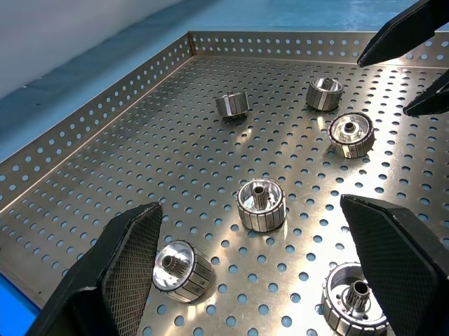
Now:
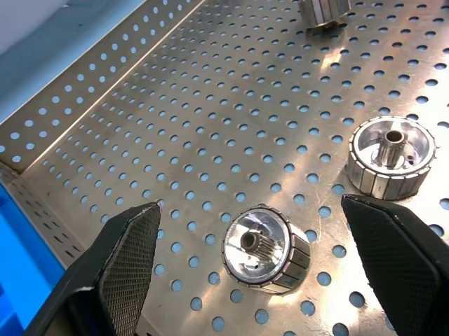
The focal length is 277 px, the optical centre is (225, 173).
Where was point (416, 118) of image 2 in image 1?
[283, 179]
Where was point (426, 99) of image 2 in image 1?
[290, 167]
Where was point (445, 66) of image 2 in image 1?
[302, 146]
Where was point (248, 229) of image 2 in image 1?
[167, 254]
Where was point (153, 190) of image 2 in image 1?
hidden
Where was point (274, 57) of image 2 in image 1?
[197, 138]
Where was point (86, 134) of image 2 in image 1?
[41, 197]
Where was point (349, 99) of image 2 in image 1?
[245, 167]
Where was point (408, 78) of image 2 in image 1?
[281, 153]
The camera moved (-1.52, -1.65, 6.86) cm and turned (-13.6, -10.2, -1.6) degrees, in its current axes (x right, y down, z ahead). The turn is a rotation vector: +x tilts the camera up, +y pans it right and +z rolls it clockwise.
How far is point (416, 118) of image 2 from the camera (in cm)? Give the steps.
Same point in image 1: (283, 179)
Lens distortion: small
With the camera's turn undone = (283, 179) rotated by (13.6, 10.2, 1.6) degrees = (340, 113)
Disparity in x = 340 − 416 = -76 px
Pixels from centre = 340 − 225 = 115 px
Depth = (focal length × move right − pixels from centre × move ahead) ÷ disparity = (277 × (-1.52) − 115 × 6.86) ÷ (-76) = (-421.04 − 788.9) ÷ (-76) = -1209.94 ÷ (-76) = 15.9 cm
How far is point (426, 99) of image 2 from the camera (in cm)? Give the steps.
Same point in image 1: (290, 167)
Lens distortion: small
With the camera's turn undone = (290, 167) rotated by (13.6, 10.2, 1.6) degrees = (350, 100)
Disparity in x = 350 − 426 = -76 px
Pixels from centre = 350 − 225 = 125 px
Depth = (focal length × move right − pixels from centre × move ahead) ÷ disparity = (277 × (-1.52) − 125 × 6.86) ÷ (-76) = (-421.04 − 857.5) ÷ (-76) = -1278.54 ÷ (-76) = 16.8 cm
